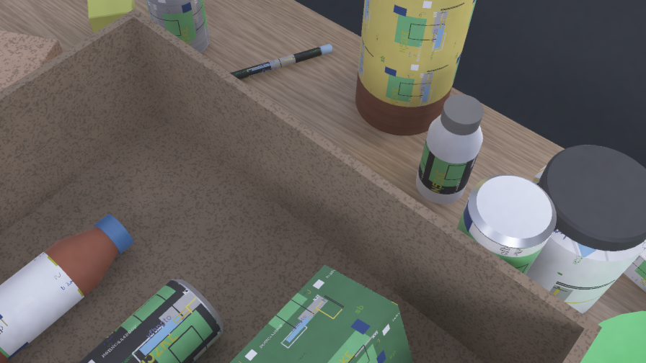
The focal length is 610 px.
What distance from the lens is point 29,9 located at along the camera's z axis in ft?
2.168

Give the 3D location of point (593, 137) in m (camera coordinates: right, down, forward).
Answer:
(0.364, -0.059, 0.826)

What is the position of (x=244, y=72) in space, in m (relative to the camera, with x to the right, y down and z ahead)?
(-0.077, -0.107, 0.602)

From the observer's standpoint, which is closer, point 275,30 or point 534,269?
point 534,269

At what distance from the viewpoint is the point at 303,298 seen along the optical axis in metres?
0.379

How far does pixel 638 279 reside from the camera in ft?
1.587

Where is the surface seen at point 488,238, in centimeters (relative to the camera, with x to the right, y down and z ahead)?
(9.7, 3.4, 36.1)

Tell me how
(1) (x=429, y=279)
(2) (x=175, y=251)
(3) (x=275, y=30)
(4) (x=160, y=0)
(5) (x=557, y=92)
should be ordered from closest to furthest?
(1) (x=429, y=279)
(2) (x=175, y=251)
(4) (x=160, y=0)
(3) (x=275, y=30)
(5) (x=557, y=92)

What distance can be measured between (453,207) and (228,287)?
0.663 feet

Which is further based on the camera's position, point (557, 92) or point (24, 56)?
point (557, 92)

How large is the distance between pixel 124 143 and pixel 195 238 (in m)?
0.122

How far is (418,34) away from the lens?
47.1cm

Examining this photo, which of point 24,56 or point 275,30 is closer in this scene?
point 24,56

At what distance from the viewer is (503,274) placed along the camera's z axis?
36.0cm

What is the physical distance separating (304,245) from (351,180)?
0.108 metres

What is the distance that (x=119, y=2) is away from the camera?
0.606 meters

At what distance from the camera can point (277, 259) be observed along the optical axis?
49.1 centimetres

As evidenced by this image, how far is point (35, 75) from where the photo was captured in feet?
1.446

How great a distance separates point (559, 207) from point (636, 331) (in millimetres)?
141

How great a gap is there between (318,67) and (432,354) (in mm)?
308

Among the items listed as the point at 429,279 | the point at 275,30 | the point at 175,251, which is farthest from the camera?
the point at 275,30

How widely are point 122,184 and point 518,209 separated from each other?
1.090ft

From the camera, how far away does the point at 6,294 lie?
421 millimetres
